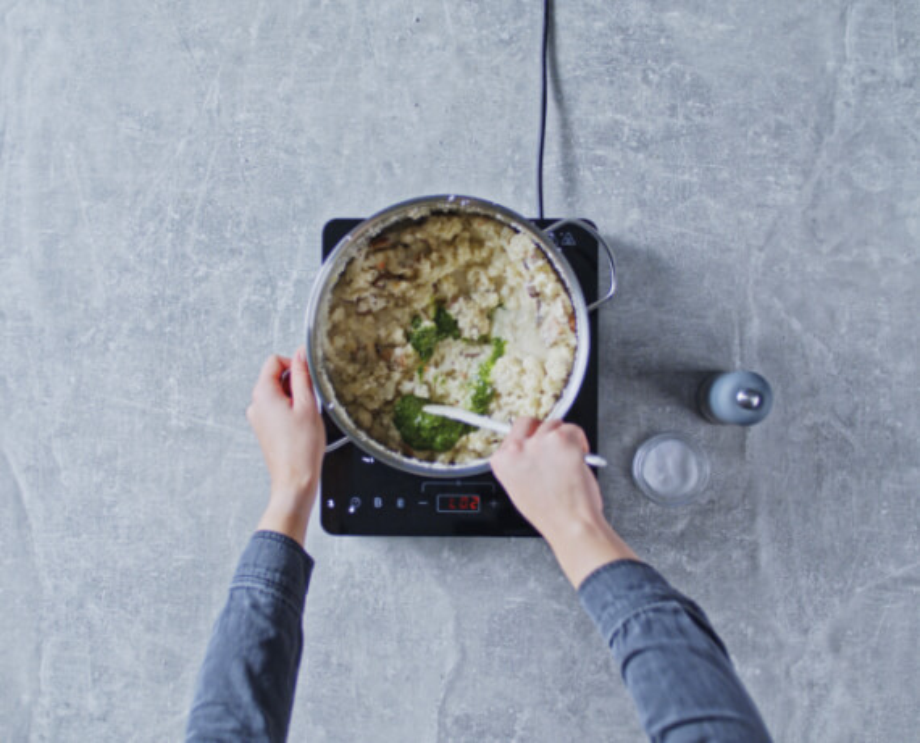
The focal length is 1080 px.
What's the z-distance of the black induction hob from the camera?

1068 mm.

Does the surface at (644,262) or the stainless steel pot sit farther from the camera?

The surface at (644,262).

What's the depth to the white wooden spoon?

974 mm.

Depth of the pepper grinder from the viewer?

1051 mm.

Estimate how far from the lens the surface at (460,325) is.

1014 mm.

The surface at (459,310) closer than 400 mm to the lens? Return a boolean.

False

